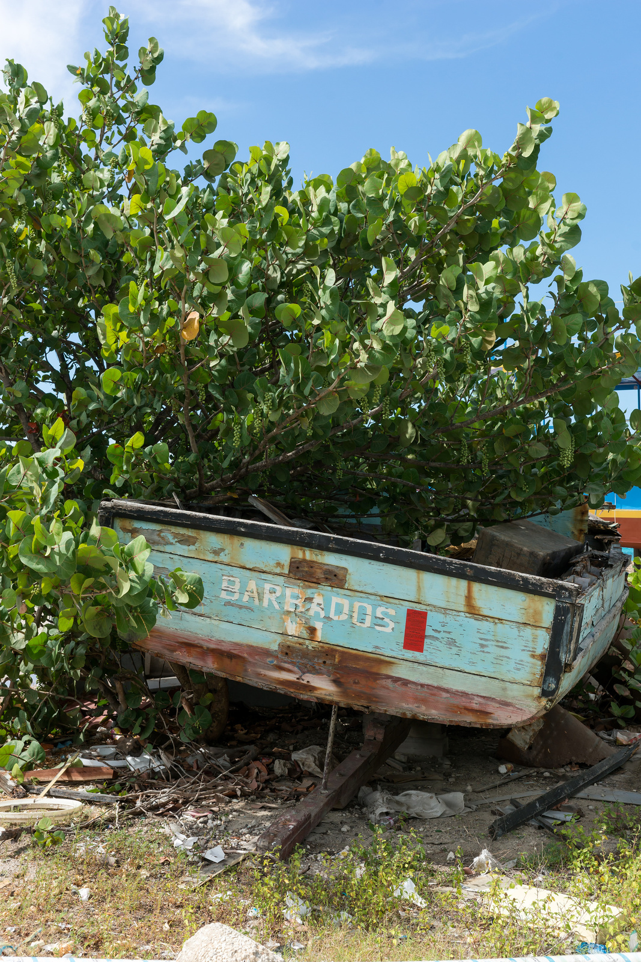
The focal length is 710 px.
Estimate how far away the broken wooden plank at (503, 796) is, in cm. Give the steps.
Edge pixels: (470, 803), (545, 790)
Actual span ≈ 45.3 cm
Apparent span = √((545 − 470)² + (803 − 790)²) = 76 px
Depth = focal length × actual span ÷ apparent span = 710 × 45.3 ÷ 76 = 423.2 cm
